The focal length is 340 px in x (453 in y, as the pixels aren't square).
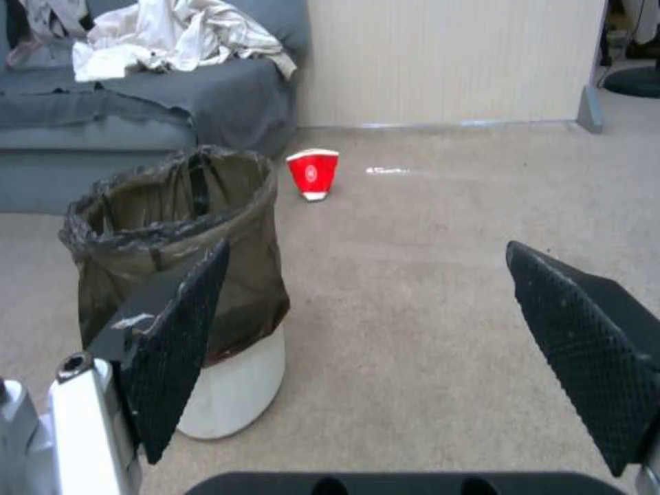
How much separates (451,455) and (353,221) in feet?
1.774

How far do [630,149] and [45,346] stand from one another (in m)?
1.621

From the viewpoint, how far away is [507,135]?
126.4 cm

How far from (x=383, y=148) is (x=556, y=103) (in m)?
0.689

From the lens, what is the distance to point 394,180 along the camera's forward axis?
1.053 m

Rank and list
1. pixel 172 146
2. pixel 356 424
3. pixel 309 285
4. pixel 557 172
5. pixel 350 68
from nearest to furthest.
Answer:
pixel 356 424, pixel 309 285, pixel 172 146, pixel 557 172, pixel 350 68

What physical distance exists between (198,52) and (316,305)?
2.765ft

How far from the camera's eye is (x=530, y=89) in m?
1.298

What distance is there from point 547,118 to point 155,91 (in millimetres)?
1394

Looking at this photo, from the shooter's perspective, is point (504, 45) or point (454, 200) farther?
point (504, 45)

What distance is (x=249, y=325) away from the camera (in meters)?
0.413

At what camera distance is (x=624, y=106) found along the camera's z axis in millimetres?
1397

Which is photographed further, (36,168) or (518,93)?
(518,93)

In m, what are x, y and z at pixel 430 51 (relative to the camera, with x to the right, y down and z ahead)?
(0.396, -0.595, 1.327)

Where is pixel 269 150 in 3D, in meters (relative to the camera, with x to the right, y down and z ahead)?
(-0.216, -0.273, 1.216)

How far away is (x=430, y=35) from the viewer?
1307mm

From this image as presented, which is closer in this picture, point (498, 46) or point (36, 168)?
point (36, 168)

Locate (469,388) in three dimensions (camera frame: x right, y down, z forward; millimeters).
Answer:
(202, 148, 485)

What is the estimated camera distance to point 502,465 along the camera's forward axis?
40.4 centimetres

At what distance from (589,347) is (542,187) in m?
1.003

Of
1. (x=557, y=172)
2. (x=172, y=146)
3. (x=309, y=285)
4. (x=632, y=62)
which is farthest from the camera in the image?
(x=632, y=62)

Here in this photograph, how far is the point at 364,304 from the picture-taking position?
65.0 cm

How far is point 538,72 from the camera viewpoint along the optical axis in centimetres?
127.4
